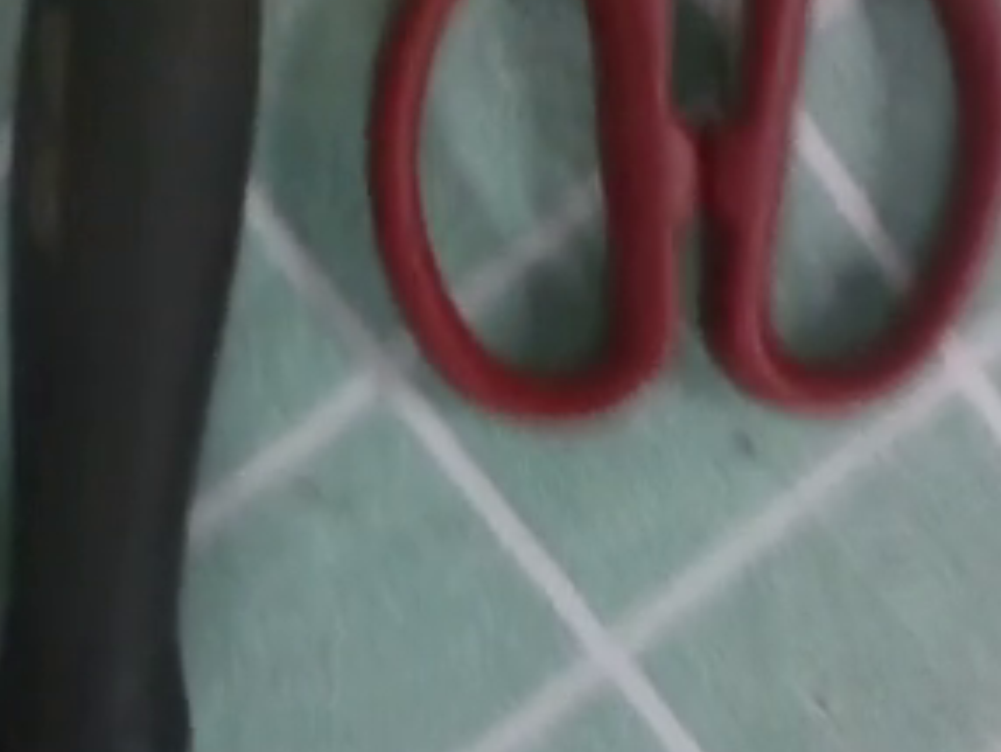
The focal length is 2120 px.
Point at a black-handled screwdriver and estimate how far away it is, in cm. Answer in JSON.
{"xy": [141, 22], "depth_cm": 18.2}
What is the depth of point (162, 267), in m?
0.188
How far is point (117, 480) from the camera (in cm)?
19.2
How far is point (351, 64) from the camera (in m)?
0.204
